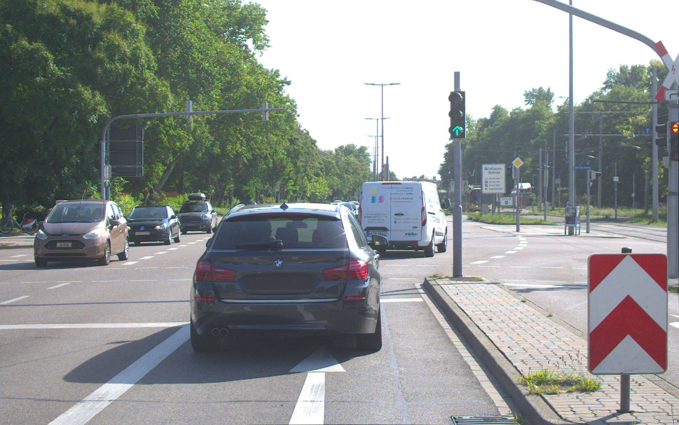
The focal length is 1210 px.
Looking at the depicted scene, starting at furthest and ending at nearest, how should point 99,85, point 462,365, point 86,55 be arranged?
1. point 86,55
2. point 99,85
3. point 462,365

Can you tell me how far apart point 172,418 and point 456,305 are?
7965 millimetres

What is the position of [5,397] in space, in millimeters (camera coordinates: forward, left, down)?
(9338, 2560, 1449)

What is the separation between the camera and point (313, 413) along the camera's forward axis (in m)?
8.55

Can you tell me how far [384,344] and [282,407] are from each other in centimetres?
268

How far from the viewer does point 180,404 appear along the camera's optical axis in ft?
29.6

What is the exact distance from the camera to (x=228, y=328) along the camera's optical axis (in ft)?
35.1

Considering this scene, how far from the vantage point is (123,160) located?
62271 mm

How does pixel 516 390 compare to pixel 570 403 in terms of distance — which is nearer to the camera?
pixel 570 403

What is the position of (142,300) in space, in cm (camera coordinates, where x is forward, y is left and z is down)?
(1840, 296, 138)

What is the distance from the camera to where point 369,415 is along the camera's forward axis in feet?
27.8

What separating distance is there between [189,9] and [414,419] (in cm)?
5792

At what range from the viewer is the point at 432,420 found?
27.7 feet

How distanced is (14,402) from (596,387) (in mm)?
4318

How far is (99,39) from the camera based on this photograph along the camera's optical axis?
6260 cm

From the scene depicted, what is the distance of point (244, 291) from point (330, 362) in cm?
113

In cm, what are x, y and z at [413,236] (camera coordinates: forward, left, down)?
(3047, -191, 71)

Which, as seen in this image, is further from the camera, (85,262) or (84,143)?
(84,143)

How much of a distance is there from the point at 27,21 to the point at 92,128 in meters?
6.06

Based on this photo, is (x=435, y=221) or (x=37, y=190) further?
(x=37, y=190)

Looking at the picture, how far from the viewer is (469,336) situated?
518 inches

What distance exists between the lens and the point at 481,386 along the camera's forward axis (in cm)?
973

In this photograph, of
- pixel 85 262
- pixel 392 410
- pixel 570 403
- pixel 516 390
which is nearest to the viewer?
pixel 570 403
